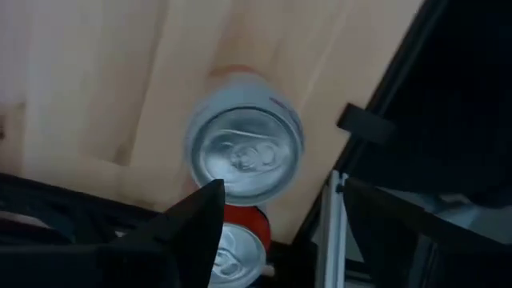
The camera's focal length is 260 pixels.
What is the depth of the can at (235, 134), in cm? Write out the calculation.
Actual size ≈ 5.7 cm
Opposite edges: (194, 115), (299, 164)
Apparent size = √((299 − 194)² + (164 − 115)²) = 116 px
Depth = focal length × actual size / apparent size = 260 × 5.7 / 116 = 12.8 cm
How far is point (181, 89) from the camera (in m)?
0.23
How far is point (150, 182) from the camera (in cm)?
26.3
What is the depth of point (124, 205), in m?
0.27
